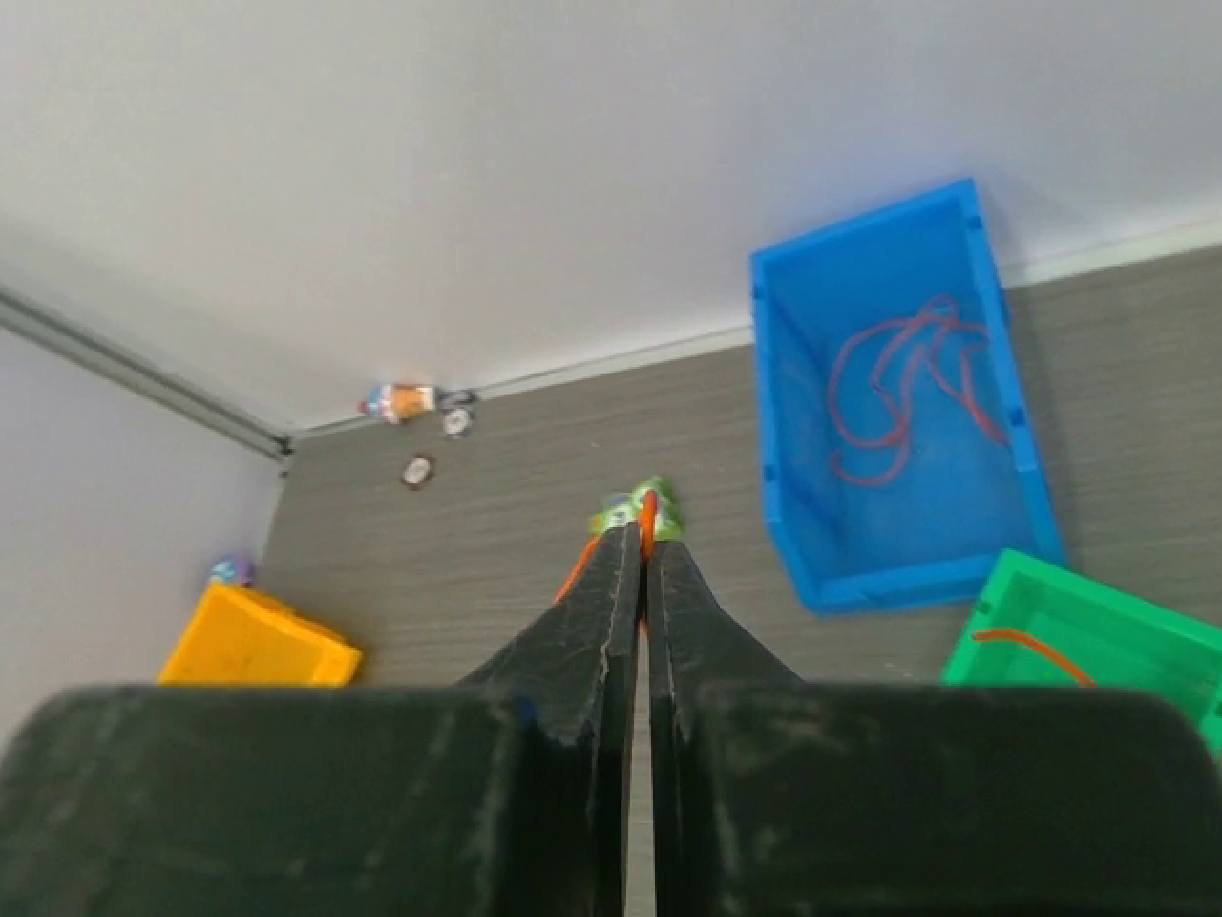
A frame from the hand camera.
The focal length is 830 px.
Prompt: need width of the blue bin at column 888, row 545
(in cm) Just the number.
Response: 14.8

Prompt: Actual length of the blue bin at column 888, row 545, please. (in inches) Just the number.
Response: 9.9

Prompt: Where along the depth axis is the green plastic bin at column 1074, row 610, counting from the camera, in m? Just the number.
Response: 0.444

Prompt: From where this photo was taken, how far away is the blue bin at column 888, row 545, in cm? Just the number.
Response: 55.4

